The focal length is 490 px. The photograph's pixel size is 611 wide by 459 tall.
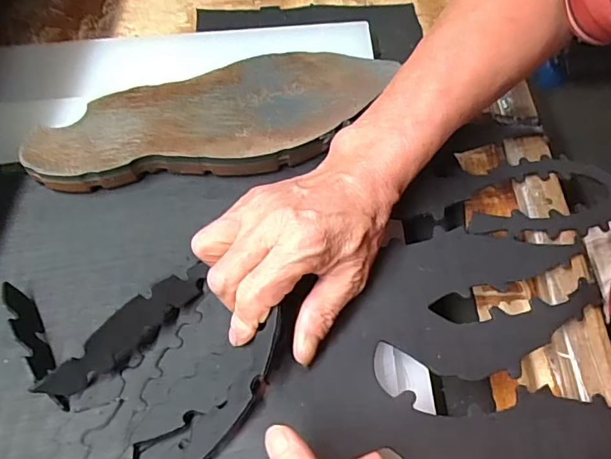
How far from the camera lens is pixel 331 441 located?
0.261 metres

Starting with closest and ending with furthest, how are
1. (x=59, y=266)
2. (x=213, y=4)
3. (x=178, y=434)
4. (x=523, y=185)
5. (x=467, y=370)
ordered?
(x=178, y=434) → (x=467, y=370) → (x=59, y=266) → (x=523, y=185) → (x=213, y=4)

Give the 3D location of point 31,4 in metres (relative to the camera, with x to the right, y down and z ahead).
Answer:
(-0.319, -0.262, 0.572)

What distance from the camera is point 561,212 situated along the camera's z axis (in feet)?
1.252

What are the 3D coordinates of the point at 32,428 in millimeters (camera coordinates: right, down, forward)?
(-161, 118, 290)

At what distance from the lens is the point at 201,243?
0.301 meters

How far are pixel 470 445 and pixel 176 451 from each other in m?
0.159

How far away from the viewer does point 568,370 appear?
325 millimetres

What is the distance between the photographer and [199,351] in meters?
0.310

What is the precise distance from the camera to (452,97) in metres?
0.328

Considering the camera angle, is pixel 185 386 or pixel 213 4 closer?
pixel 185 386

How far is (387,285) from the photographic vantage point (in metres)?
0.329

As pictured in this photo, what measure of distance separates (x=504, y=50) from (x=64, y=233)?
1.101 ft

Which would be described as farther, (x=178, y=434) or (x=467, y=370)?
(x=467, y=370)

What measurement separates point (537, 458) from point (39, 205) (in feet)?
1.245

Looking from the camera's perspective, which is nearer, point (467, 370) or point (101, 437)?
point (101, 437)

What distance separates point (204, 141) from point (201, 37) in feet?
0.600

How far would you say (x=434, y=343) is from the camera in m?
0.310

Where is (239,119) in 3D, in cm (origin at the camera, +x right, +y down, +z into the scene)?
(-5.2, -8.6, 38.4)

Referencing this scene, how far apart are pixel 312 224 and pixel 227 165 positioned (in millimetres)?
112

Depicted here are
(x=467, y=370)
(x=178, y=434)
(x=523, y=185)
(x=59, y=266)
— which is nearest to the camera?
(x=178, y=434)

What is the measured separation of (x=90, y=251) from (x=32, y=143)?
103mm

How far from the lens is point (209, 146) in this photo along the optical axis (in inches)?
14.50
